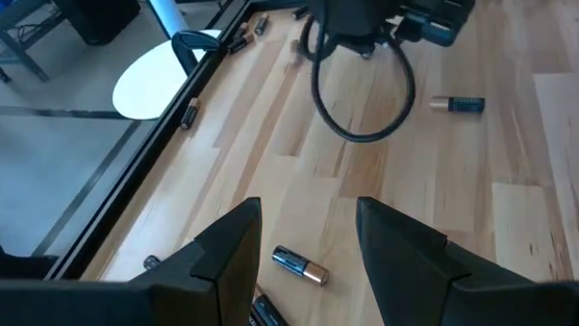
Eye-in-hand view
Operator: If the small battery at [192, 110] must end up exactly halfway across the photo, which way does it travel, right or left?
Robot: right
Operator: Asked which side of the copper-tipped battery at [294, 261] the small battery at [192, 110] is on, which answer would be the truth, left or right?
Robot: left
Operator: Assuming identical actual sizes, which would cover more pixels: the small battery at [192, 110] or the copper-tipped battery at [294, 261]?
Robot: the copper-tipped battery
Operator: Suppose a radar at the camera lens pinged once. Would the echo off the copper-and-black cylindrical battery at [275, 323] arrive before the echo off the small battery at [192, 110]?
Robot: yes
